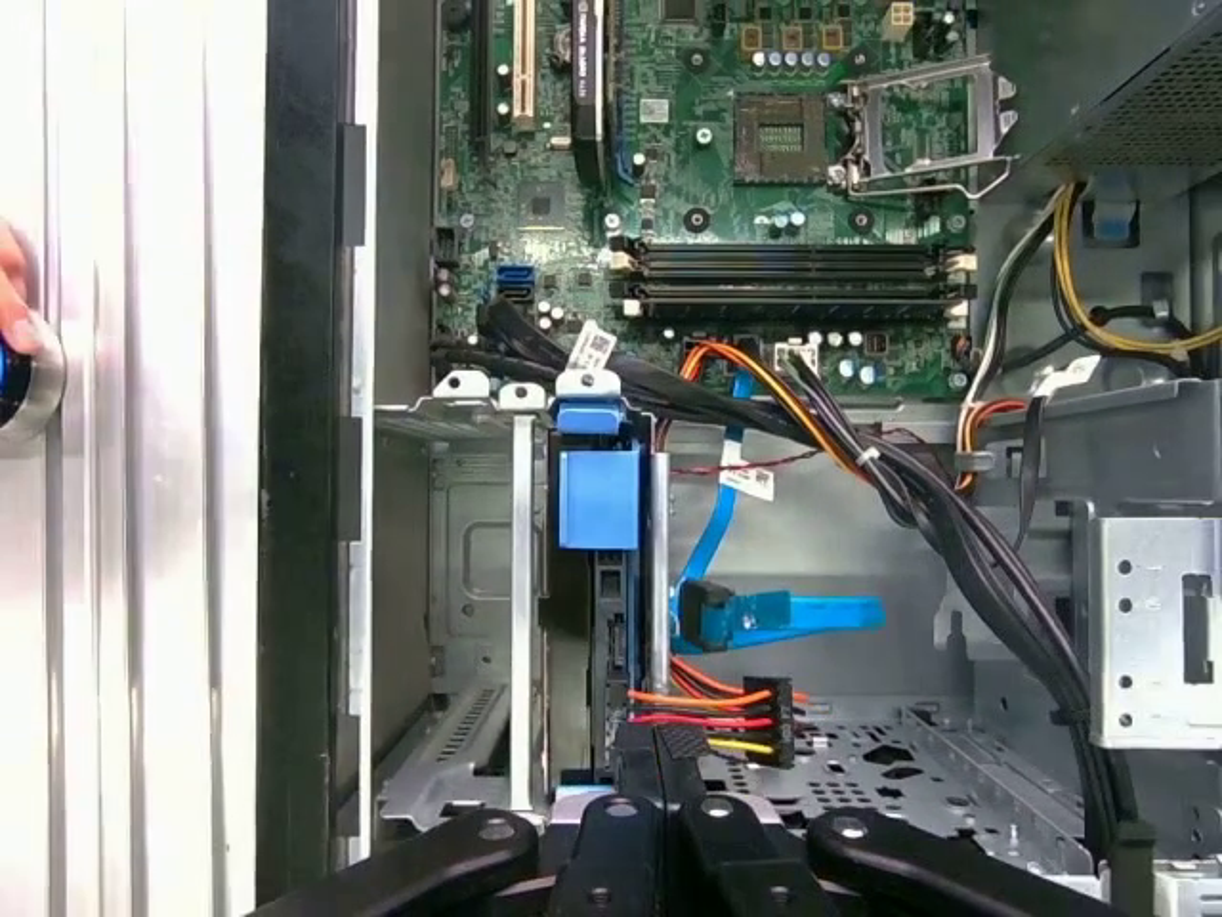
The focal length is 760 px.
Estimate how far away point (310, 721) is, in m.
0.186
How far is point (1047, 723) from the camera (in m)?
0.285
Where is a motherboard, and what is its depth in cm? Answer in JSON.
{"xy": [642, 153], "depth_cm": 34.6}
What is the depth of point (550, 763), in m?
0.206
